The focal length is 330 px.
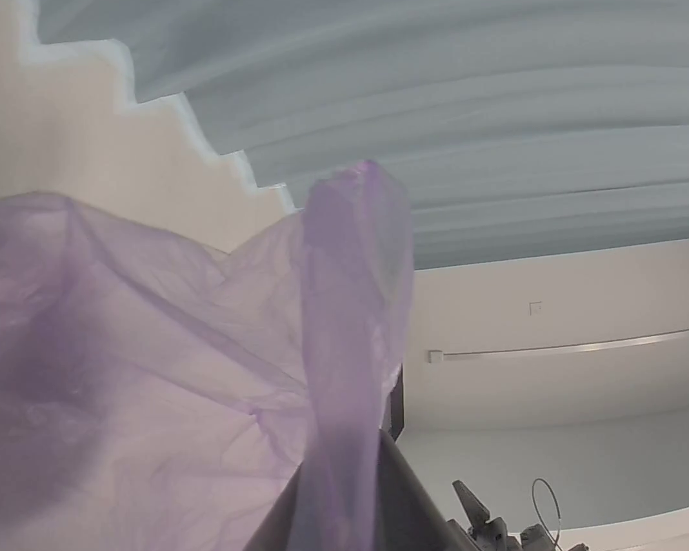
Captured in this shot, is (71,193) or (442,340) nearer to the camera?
(71,193)

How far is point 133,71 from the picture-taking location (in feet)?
1.54

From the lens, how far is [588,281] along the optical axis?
179.6 cm

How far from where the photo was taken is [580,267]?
1.81 meters

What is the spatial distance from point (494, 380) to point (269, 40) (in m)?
2.16

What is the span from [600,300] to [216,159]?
2214 mm

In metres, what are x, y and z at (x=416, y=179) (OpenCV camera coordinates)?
(0.206, -0.275, 0.916)

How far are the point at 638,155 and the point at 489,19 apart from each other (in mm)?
648

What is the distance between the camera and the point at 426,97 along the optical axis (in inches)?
21.13

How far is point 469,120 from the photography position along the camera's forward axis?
64.0 centimetres

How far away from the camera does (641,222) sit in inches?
50.66

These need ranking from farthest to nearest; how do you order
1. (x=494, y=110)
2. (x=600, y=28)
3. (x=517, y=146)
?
(x=517, y=146) → (x=494, y=110) → (x=600, y=28)

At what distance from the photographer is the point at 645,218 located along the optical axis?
123.1 centimetres

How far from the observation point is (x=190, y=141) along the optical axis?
2.149 feet

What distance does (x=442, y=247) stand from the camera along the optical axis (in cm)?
168.3

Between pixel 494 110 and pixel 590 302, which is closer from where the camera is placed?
pixel 494 110

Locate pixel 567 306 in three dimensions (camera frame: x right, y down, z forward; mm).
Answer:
(1394, 205, 1846)

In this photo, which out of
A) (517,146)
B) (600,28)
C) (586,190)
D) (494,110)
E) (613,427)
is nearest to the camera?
(600,28)

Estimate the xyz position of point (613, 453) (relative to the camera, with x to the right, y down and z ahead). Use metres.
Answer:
(1.368, 0.928, 1.298)

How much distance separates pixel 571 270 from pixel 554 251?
19.5cm

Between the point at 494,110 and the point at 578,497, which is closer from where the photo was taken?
the point at 494,110

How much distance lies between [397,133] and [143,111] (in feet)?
1.73

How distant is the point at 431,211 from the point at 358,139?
1.593 ft
